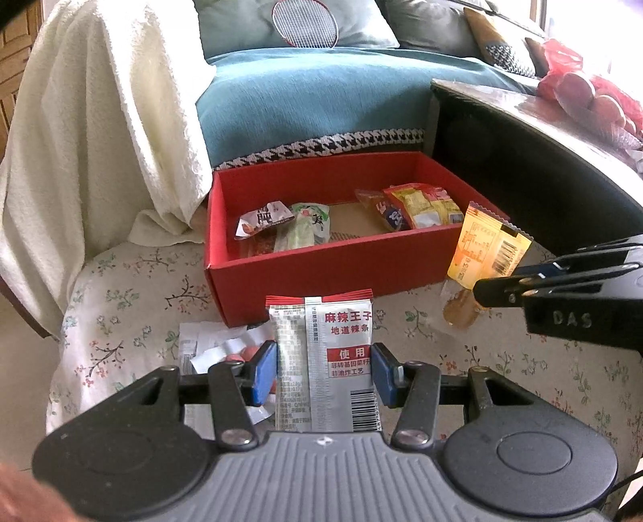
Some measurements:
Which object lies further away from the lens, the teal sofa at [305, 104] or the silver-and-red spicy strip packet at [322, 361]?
The teal sofa

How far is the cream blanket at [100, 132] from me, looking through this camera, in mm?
~222 mm

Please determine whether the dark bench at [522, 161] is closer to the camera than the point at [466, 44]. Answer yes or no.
Yes

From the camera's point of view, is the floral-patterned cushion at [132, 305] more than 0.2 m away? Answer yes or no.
Yes

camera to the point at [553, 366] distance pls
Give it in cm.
~21.3 cm

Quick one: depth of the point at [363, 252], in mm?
~229 mm

